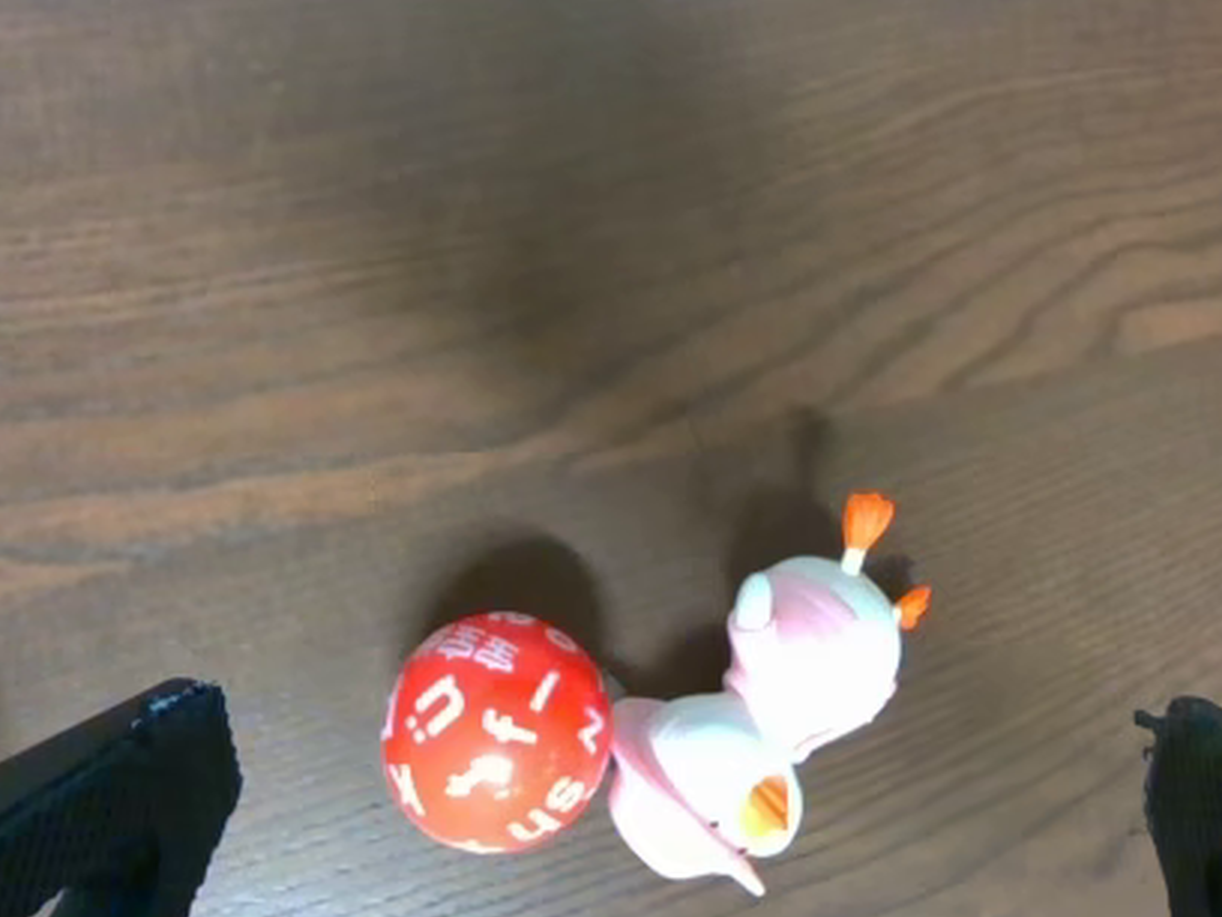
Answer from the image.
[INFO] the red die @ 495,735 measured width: 6.0 cm
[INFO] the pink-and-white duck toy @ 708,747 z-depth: 27.6 cm
